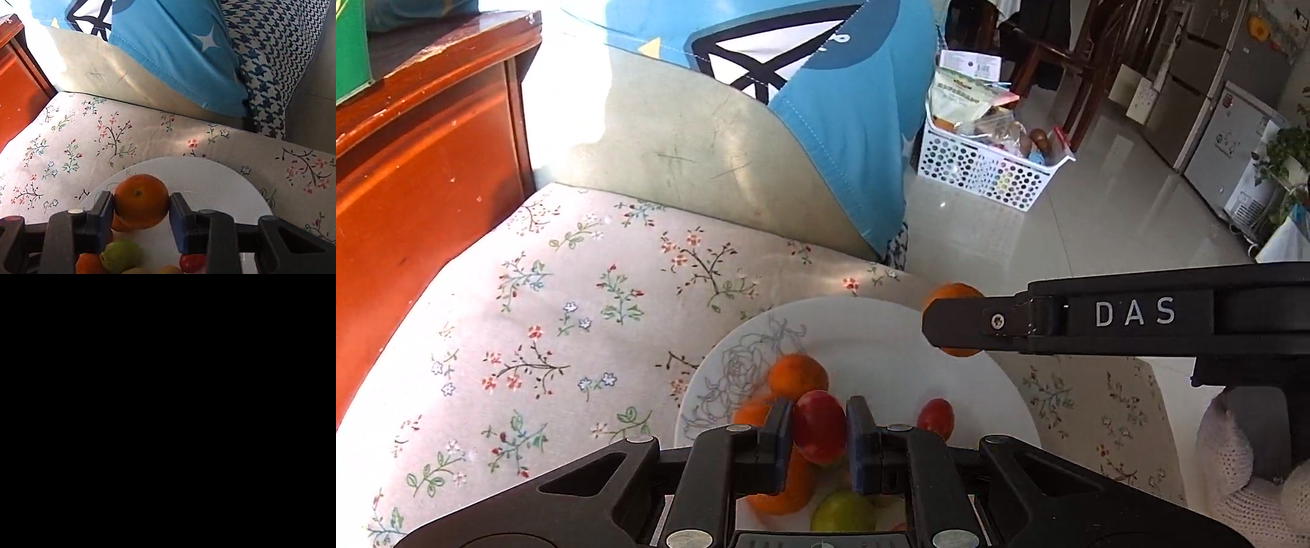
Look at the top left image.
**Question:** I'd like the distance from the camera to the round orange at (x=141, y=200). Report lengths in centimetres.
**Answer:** around 13.9 centimetres

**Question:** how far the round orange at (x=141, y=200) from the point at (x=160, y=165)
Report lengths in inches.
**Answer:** around 5.6 inches

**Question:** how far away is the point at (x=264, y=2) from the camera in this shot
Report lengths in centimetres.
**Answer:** around 39.8 centimetres

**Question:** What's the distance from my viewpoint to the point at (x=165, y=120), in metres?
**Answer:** around 0.326 metres

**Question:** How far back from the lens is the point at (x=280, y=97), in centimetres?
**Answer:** around 36.8 centimetres

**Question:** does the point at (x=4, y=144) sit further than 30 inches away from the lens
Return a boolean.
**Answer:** false

